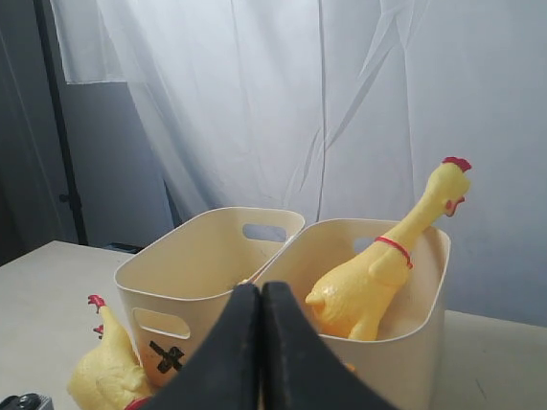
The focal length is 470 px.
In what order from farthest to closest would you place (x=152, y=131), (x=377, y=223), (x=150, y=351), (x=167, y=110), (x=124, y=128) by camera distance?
1. (x=124, y=128)
2. (x=152, y=131)
3. (x=167, y=110)
4. (x=377, y=223)
5. (x=150, y=351)

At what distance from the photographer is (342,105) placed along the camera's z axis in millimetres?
779

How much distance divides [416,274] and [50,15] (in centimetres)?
106.7

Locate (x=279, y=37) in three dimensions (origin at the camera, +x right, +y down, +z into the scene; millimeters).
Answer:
(10, -283, 792)

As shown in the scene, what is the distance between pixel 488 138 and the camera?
2.233 ft

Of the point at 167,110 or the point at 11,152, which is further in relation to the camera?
the point at 11,152

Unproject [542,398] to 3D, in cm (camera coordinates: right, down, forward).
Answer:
(28.0, 20.1, 51.0)

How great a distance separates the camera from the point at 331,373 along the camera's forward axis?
7.7cm

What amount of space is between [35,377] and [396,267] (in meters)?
0.500

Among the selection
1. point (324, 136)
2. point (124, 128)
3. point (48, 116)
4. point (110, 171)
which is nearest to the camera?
point (324, 136)

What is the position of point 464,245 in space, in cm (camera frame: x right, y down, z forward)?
(30.0, 6.4, 75.9)

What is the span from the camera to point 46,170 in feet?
5.896

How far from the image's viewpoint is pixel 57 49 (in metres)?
1.172

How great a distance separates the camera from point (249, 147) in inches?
36.18

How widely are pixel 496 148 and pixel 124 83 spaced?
92.2 cm

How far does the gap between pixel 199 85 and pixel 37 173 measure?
1200 millimetres

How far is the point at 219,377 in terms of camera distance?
0.249 feet

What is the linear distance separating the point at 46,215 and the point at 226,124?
4.302ft

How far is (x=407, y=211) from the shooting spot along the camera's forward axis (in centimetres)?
78.9

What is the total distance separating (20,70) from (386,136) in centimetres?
143.4

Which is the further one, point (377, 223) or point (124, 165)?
point (124, 165)

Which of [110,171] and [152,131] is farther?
[110,171]

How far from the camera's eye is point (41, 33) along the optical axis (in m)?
1.111
